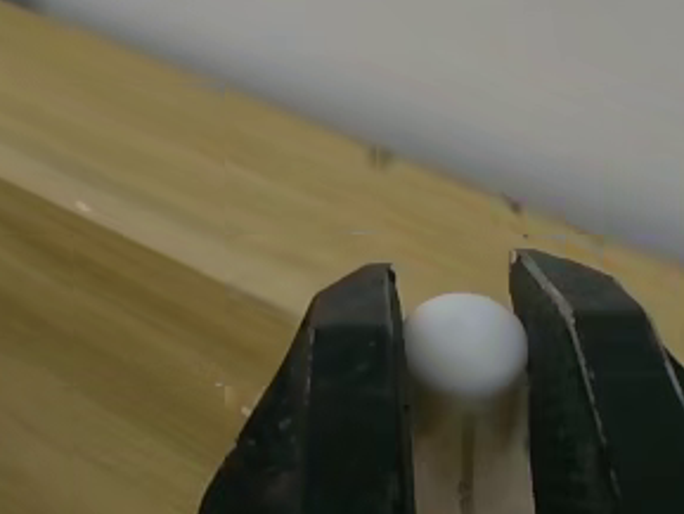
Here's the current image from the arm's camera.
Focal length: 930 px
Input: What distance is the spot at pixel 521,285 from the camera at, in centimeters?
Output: 9.4 centimeters
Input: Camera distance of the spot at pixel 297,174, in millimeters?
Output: 201 millimeters
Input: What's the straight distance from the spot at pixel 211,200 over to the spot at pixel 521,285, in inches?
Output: 4.4 inches
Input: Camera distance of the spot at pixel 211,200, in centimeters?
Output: 19.4 centimeters
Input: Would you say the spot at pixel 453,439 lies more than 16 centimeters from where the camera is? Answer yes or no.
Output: no
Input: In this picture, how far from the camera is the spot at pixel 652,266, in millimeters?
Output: 202 millimeters
